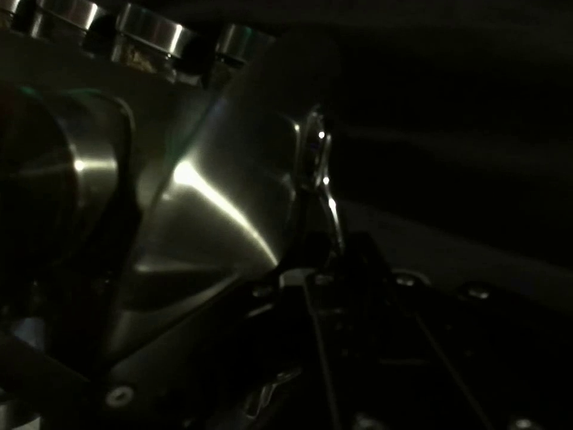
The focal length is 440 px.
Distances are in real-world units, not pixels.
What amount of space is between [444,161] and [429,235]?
0.065 meters

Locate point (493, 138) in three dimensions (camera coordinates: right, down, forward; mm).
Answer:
(170, -63, 376)

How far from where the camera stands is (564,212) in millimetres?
360

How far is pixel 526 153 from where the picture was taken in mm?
367

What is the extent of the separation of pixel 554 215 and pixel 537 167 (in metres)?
0.040

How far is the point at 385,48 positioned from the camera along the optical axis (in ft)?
1.319

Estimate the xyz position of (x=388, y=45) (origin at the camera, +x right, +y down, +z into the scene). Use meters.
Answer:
(0.090, -0.152, 0.401)

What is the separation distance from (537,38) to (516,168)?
0.103 m

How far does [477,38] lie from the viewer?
0.377 meters

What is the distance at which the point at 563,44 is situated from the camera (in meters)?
0.356

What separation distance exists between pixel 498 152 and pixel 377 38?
0.476 ft

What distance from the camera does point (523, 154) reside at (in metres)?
0.368

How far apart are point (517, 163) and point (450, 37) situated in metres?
0.119

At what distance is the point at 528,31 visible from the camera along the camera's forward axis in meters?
0.364

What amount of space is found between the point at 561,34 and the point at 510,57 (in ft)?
0.121

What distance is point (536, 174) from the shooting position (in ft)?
1.199

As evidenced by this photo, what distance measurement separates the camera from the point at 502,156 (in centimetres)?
37.4

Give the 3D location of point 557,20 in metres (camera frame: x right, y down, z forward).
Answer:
(0.210, -0.151, 0.358)
